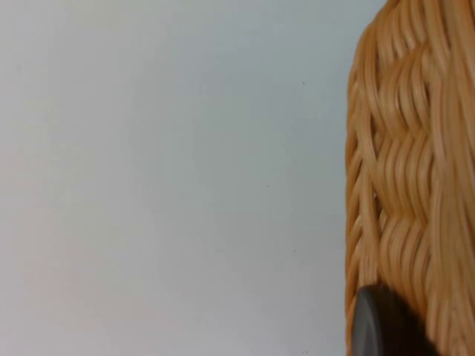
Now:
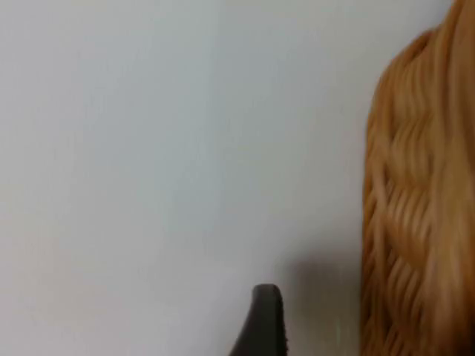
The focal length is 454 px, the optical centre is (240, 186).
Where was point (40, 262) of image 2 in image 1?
[45, 347]
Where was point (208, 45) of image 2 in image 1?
[153, 218]
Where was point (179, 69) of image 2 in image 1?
[135, 231]
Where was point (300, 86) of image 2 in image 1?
[209, 238]
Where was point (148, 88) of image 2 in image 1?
[116, 243]
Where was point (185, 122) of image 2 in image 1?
[137, 261]
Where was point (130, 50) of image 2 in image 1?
[107, 223]
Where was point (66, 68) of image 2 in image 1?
[71, 234]
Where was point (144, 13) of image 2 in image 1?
[116, 203]
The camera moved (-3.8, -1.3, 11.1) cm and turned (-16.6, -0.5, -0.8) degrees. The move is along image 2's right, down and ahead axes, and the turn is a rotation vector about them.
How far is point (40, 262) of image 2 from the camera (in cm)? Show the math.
Match in image 1: (45, 347)
Lens distortion: small
With the camera's turn undone = (45, 347) rotated by (16.6, 0.5, 0.8) degrees = (59, 206)
Shift in y = 206 - 262 = -56 px
Pixels from centre = 206 - 186 = 20 px
Depth = (focal length * move down - pixels from centre * move ahead) / shift = (454 * (-1.3) - 20 * 11.1) / (-56) = (-590.2 - 222) / (-56) = -812.2 / (-56) = 14.5 cm
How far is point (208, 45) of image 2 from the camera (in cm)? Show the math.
Match in image 1: (153, 218)
Lens distortion: small
With the camera's turn undone = (153, 218) rotated by (16.6, 0.5, 0.8) degrees = (156, 84)
Shift in x = 156 - 208 = -52 px
Pixels from centre = 156 - 240 = -84 px
Depth = (focal length * move right - pixels from centre * move ahead) / shift = (454 * (-3.8) - (-84) * 11.1) / (-52) = (-1725.2 - (-932.4)) / (-52) = -792.8 / (-52) = 15.2 cm
